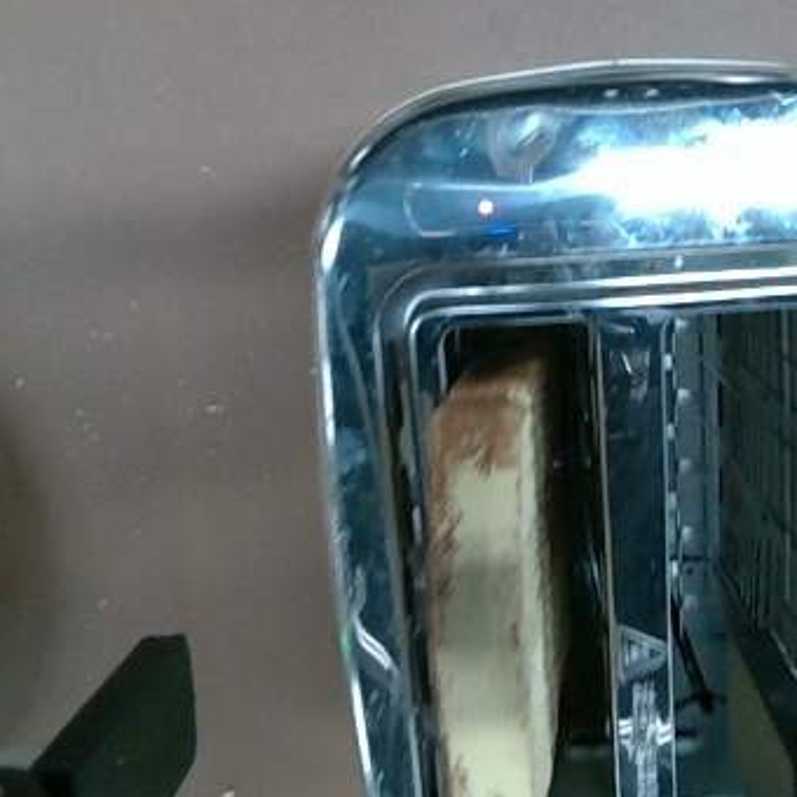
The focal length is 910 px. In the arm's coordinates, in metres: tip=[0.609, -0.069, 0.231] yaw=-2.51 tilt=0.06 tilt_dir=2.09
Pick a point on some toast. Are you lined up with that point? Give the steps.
Toast: at (498, 596)
Going straight down, the gripper lands at: (466, 599)
Offset right in the picture ≈ 0.006 m
Offset up in the picture ≈ 0.000 m
Picture right, in the arm's axes = (cos(yaw), sin(yaw)) = (cos(-2.51), sin(-2.51)) = (-0.807, -0.590)
Picture up, in the arm's axes = (-sin(yaw), cos(yaw)) = (0.590, -0.807)
Move = offset right × picture right + offset up × picture up = 0.006 × (-0.807, -0.590) + 0.000 × (0.590, -0.807) = (-0.005, -0.004) m
Target = tip + move = (0.609, -0.069) + (-0.005, -0.004) = (0.604, -0.073) m
Distance to move = √((-0.005)² + (-0.004)²) = 0.006 m
Lined up (within 0.02 m)? 0.006 < 0.02, so yes
